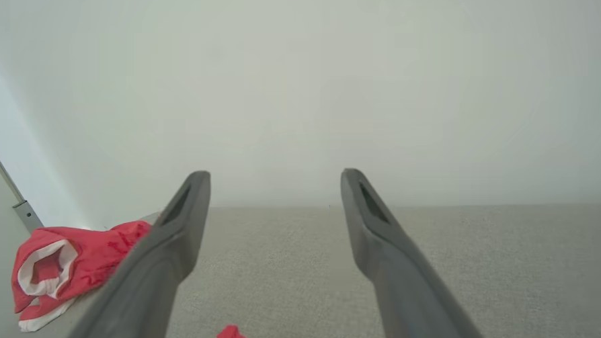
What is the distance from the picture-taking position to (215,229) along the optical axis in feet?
1.716

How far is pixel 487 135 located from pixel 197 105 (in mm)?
552

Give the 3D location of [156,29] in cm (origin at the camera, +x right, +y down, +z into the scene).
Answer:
(-29.9, -29.0, 66.9)

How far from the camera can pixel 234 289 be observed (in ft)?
1.207

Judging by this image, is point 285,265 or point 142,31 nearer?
point 285,265

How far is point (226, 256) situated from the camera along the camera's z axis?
43.5 centimetres

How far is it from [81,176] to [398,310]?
3.959 feet

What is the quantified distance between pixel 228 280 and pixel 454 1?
47.0 cm

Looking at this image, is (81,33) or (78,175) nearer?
(81,33)

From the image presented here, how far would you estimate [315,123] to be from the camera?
614 millimetres

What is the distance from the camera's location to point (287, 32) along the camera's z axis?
56.3 centimetres

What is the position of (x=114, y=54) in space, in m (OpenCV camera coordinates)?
(-0.432, -0.266, 0.746)

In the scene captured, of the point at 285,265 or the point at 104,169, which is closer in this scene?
the point at 285,265

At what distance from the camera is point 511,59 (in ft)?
1.491

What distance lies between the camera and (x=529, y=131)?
48.1 cm

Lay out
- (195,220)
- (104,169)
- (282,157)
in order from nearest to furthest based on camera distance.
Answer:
(195,220) → (282,157) → (104,169)

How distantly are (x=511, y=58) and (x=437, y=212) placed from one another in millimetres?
239

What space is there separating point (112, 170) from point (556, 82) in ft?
3.371

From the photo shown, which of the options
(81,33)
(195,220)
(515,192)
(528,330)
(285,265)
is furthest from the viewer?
(81,33)

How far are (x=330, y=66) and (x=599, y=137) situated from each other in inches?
15.46

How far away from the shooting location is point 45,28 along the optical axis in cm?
80.7

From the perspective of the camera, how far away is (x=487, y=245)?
1.095 ft

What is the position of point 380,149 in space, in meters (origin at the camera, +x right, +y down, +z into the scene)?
(0.139, -0.035, 0.584)
